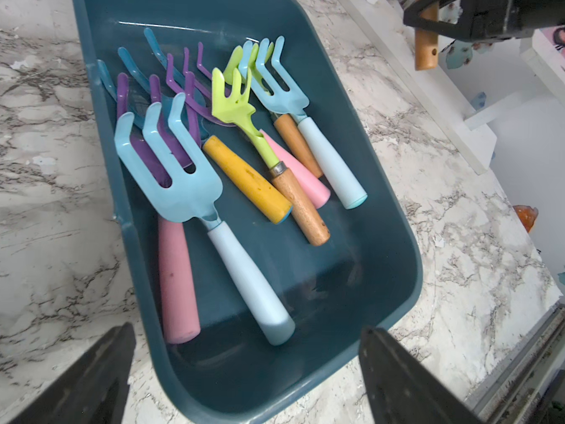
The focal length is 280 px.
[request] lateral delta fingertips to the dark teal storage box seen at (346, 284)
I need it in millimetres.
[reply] right by 103
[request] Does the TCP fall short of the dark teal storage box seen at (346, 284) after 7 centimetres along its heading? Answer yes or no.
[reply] yes
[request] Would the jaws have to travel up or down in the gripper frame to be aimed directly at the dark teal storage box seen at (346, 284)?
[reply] down
